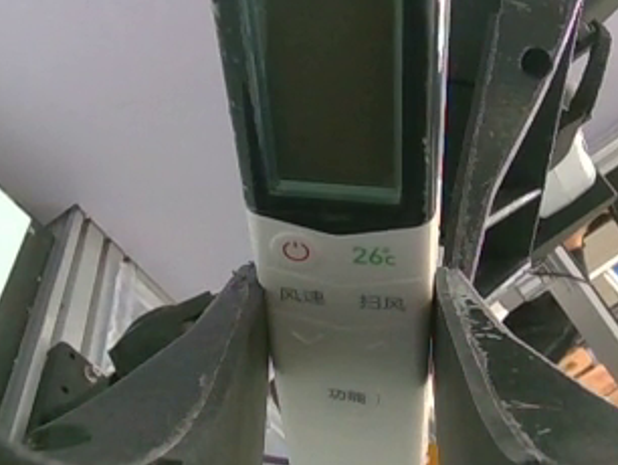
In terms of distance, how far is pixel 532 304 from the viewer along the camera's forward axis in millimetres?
1206

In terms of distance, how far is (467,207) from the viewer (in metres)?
0.183

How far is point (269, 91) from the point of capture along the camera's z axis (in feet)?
0.348

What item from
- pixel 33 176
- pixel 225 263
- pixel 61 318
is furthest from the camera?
pixel 225 263

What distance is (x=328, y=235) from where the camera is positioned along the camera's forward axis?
0.121 meters

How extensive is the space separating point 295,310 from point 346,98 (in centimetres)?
4.1

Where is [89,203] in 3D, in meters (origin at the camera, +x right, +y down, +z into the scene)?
(-0.220, -0.031, 0.813)

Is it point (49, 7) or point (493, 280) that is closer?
point (493, 280)

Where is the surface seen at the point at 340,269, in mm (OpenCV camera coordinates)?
(5, 6, 125)

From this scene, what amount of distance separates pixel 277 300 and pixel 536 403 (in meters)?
0.056

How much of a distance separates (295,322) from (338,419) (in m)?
0.026

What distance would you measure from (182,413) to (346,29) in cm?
5.0

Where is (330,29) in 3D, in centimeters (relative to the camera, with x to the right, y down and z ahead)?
(0.3, -2.6, 9.9)

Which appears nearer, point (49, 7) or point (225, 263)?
point (49, 7)

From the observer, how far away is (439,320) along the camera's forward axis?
12.5cm

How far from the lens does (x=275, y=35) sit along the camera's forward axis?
100 mm

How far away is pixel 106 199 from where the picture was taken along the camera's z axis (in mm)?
813

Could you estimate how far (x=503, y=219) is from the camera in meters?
0.223

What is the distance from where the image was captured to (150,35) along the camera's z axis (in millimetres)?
738

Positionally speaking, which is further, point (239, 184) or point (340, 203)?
point (239, 184)

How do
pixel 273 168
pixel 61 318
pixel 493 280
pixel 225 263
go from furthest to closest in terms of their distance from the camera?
pixel 225 263, pixel 61 318, pixel 493 280, pixel 273 168

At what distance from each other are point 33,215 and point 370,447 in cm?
71.2
